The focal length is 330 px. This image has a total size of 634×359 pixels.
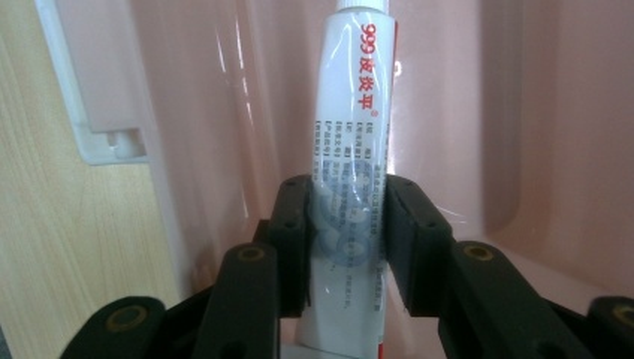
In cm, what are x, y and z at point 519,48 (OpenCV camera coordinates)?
(10.5, -6.8, 16.6)

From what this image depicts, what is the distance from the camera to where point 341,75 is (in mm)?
73

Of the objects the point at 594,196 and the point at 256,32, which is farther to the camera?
the point at 256,32

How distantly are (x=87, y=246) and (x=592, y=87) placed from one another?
0.880 ft

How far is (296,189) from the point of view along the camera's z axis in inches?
3.20

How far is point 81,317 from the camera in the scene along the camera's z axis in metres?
0.20

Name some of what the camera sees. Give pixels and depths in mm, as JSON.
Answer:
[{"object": "white ointment tube", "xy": [352, 150], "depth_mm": 76}]

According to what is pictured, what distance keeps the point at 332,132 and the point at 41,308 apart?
23.3 centimetres

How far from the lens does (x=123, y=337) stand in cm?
5.1

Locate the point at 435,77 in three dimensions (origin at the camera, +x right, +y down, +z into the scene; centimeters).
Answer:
(6.6, -5.7, 17.9)

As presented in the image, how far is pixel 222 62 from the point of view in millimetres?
165

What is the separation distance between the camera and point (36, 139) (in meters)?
0.18

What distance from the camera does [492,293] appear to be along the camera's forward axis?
0.05 meters

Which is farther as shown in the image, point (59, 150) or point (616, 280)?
point (59, 150)

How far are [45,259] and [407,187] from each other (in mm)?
221

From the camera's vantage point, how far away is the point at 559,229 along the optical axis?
0.495 feet

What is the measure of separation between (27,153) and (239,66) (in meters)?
0.13

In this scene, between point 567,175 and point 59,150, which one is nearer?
point 567,175
